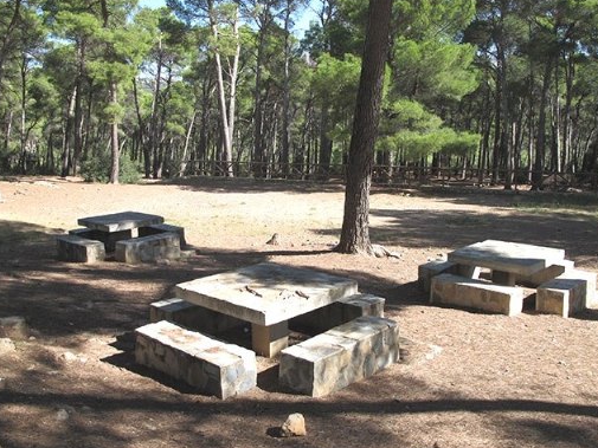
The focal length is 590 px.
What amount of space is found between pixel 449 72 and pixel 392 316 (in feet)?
58.9

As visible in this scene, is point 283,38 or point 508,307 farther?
point 283,38

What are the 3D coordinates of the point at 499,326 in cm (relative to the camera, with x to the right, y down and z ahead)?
(189, 97, 558)

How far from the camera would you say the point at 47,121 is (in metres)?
43.8

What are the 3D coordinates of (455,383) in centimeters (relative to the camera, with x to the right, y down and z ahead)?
(113, 115, 425)

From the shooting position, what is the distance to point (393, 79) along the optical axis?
2209cm

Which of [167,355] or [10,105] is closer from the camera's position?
[167,355]

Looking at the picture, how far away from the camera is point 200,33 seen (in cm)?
2628

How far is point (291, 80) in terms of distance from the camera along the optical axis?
33638mm

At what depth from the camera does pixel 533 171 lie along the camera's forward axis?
23206mm

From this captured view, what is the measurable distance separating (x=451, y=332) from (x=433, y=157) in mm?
28400

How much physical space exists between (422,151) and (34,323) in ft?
59.1

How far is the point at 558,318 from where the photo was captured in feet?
19.3

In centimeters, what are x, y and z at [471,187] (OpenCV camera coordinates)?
(710, -151, 2438)

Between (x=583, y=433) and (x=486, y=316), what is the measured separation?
2444 mm

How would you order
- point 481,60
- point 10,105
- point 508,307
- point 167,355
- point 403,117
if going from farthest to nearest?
point 10,105 > point 481,60 > point 403,117 > point 508,307 > point 167,355

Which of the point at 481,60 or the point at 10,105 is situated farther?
the point at 10,105

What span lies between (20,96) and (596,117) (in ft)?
127

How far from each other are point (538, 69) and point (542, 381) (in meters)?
31.9

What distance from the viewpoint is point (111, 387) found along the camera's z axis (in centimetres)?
389

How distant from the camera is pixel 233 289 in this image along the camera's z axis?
184 inches

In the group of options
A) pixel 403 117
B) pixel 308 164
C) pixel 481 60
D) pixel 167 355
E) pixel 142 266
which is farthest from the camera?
pixel 481 60

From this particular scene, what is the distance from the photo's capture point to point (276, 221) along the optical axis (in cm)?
1237
